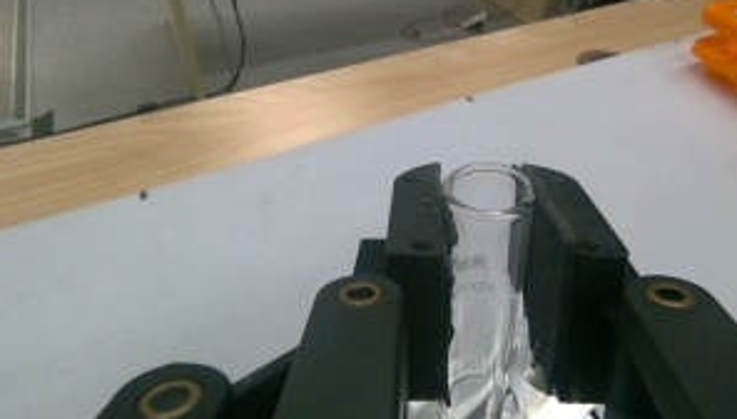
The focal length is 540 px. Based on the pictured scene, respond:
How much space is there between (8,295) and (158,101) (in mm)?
1471

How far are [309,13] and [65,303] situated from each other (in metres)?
1.892

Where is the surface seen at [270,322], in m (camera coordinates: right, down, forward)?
(-0.040, 0.046, 0.227)

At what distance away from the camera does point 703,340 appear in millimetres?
61

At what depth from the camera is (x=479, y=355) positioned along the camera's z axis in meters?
0.093

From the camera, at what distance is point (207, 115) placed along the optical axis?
14.54 inches

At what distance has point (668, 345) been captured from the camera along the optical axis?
6.0 centimetres

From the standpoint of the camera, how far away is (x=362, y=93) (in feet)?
1.273

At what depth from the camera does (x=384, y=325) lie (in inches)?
2.66

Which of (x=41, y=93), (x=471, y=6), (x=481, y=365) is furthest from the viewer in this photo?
(x=471, y=6)

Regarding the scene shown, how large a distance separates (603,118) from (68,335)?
1.008 feet

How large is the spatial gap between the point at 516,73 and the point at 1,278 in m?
0.342

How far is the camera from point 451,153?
30.6 centimetres

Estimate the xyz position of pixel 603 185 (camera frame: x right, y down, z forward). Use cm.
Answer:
(12.9, -1.3, 28.5)

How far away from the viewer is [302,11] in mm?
1984

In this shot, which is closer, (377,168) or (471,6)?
(377,168)

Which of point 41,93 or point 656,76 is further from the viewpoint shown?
point 41,93
